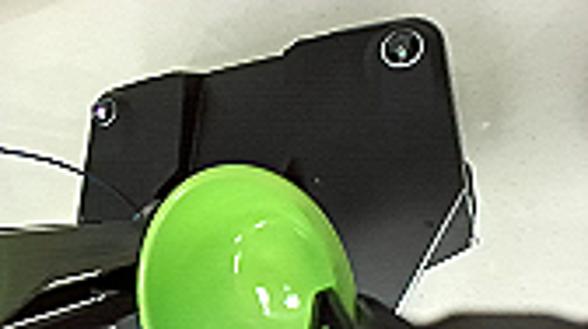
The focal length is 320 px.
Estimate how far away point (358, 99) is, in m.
0.43
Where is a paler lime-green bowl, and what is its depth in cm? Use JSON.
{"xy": [243, 253], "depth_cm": 18.6}
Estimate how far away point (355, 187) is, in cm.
41.2
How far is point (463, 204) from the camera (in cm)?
37.0
